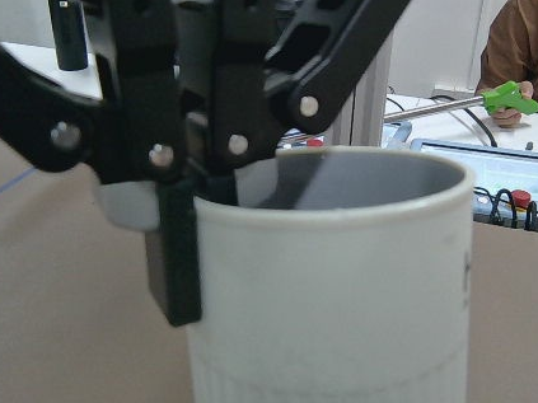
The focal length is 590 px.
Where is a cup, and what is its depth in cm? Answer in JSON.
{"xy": [328, 340], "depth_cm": 13.5}
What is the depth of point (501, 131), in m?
1.179
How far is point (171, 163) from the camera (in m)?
0.132
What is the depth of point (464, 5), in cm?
236.4
